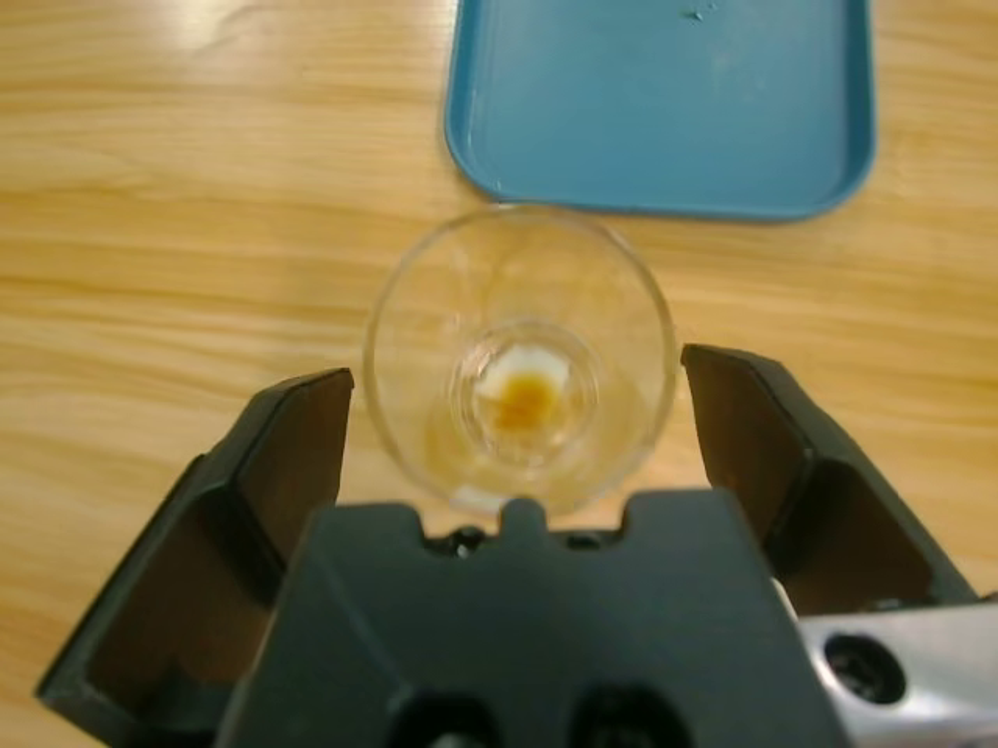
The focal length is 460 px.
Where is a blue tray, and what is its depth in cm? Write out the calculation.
Position in the image: (722, 108)
Endpoints: (446, 109), (874, 109)
Span in the image = 874 - 446 = 428 px
Actual span ≈ 17.2 cm
Depth = focal length · actual span / span in the image = 460 · 17.2 / 428 = 18.5 cm
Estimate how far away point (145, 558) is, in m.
0.061
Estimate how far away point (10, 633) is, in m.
0.188
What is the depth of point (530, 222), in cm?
11.5
